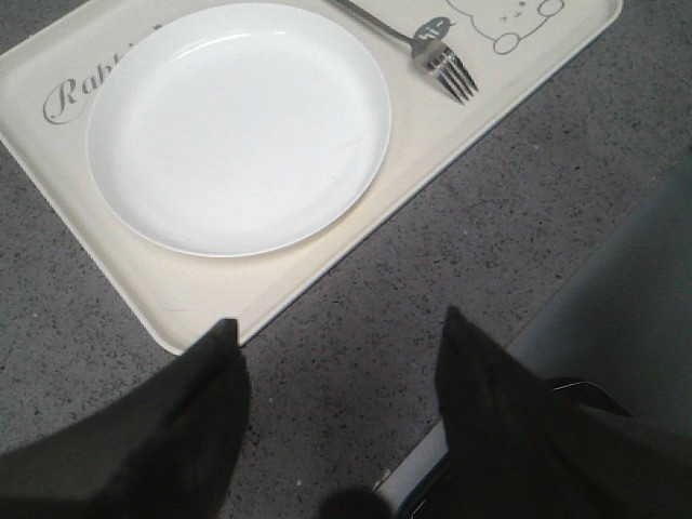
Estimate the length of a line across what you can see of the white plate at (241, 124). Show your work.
Physical size ≈ 18.3 cm
Edges: (89, 156), (389, 102)
Apparent size = √((389 - 89)² + (156 - 102)²) = 305 px
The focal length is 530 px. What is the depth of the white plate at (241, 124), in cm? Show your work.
Distance = focal length · physical size / apparent size = 530 · 18.3 / 305 = 31.8 cm
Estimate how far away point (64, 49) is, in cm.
37.6
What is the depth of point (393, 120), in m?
0.338
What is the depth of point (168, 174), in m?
0.327
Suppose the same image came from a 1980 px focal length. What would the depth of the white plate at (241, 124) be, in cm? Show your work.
Distance = focal length · physical size / apparent size = 1980 · 18.3 / 305 = 118.8 cm
